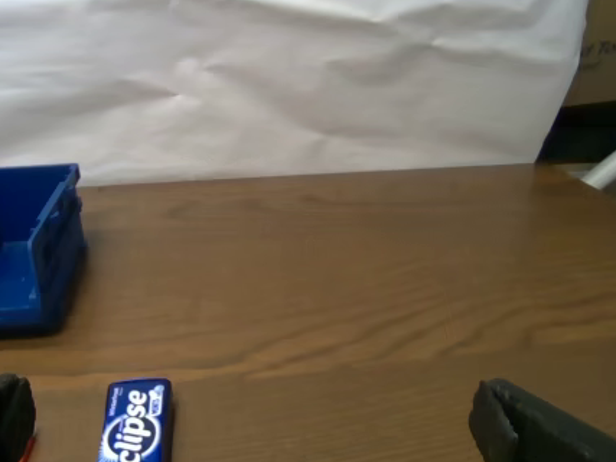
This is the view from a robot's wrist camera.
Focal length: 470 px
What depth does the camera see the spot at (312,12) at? The distance between the lens and the spot at (312,12) is 54.3 cm.
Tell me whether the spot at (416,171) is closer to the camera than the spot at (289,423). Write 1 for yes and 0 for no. 0
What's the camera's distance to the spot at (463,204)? In camera coordinates, the spot at (463,204) has a depth of 59.7 cm.
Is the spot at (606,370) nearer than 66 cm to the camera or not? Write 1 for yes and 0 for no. 1
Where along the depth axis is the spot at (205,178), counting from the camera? Relative to the camera, the spot at (205,178) sits at a depth of 61.3 cm.
